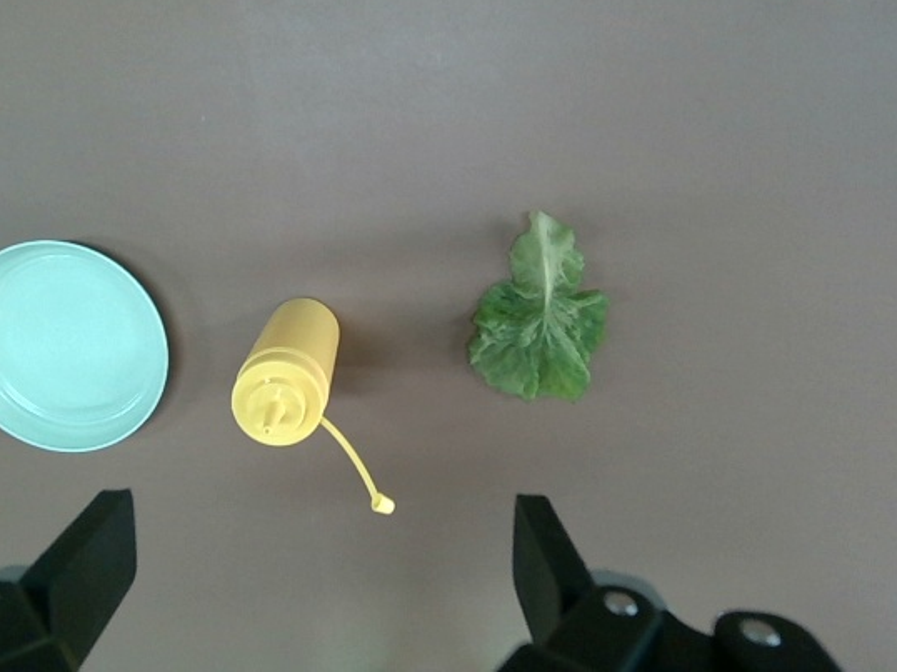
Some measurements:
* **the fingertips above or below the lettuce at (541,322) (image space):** Below
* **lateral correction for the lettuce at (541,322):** Right
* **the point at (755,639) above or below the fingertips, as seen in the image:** Below
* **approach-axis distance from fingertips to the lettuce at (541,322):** 39.4 centimeters
